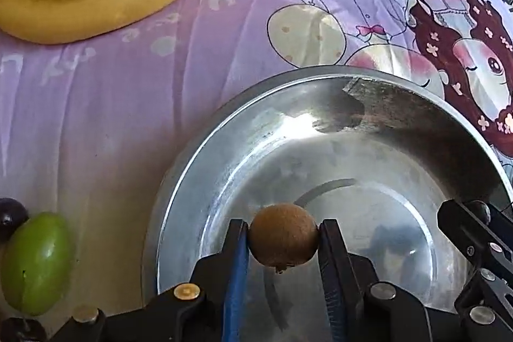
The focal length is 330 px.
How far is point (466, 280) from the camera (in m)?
0.189
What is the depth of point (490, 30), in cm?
29.9
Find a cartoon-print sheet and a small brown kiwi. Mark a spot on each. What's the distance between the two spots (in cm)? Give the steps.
Cartoon-print sheet: pixel (78, 130), depth ≈ 17.1 cm
Small brown kiwi: pixel (282, 232), depth ≈ 10.9 cm
Gap in the image plane ≈ 12.6 cm
Depth gap = 17.1 - 10.9 = 6.2 cm
Total distance = sqrt(gap in the image plane^2 + depth gap^2) = sqrt(12.6^2 + 6.2^2) = 14.0 cm
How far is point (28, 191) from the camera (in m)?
0.150
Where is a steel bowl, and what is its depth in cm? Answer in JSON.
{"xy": [367, 150], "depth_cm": 21.2}
